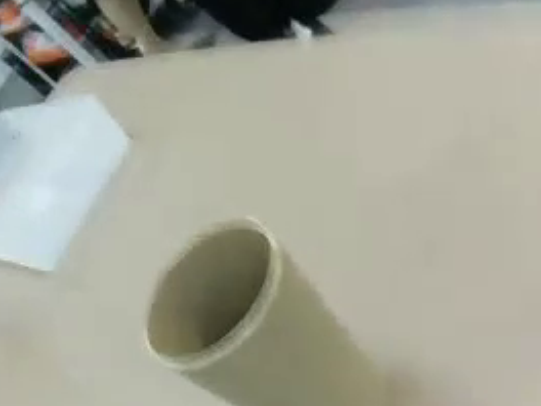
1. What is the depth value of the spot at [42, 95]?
About 396.5 cm.
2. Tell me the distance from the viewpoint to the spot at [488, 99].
56.5 cm from the camera.
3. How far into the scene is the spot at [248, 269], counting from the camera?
I'd say 41.6 cm.
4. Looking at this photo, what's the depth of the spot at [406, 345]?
Maybe 47.3 cm.
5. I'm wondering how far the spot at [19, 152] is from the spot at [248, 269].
Looks like 73.1 cm.
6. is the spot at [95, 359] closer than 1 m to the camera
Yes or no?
yes
